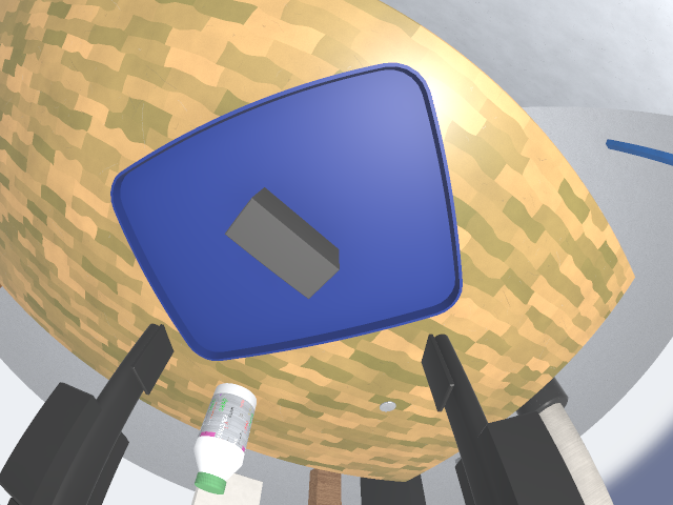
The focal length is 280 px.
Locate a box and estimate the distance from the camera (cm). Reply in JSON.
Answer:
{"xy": [285, 243], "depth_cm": 17.3}

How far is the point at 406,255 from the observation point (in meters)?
0.214

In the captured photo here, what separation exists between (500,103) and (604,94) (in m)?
0.505

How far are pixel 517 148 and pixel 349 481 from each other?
2.924 metres

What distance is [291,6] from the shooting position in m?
0.140

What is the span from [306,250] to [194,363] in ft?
0.700

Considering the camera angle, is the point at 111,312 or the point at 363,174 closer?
the point at 363,174

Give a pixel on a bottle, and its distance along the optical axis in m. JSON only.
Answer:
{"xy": [223, 437], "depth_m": 0.220}

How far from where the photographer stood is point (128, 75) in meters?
0.151

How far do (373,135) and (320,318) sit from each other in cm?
15.4

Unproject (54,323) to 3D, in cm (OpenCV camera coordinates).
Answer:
(-43.2, 10.9, 26.5)

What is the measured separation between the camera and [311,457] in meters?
0.362

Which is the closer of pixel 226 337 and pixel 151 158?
pixel 151 158

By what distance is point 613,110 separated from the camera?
762mm

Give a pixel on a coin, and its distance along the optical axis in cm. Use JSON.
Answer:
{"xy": [387, 406], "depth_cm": 29.7}

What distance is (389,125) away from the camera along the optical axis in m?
0.174

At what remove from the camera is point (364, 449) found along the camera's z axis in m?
0.350

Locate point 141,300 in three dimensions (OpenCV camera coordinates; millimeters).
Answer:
(-200, 49, 238)

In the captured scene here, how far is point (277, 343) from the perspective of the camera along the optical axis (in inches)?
9.86

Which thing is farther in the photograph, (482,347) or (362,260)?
(482,347)

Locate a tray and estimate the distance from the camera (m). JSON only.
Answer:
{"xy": [331, 178], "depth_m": 0.190}
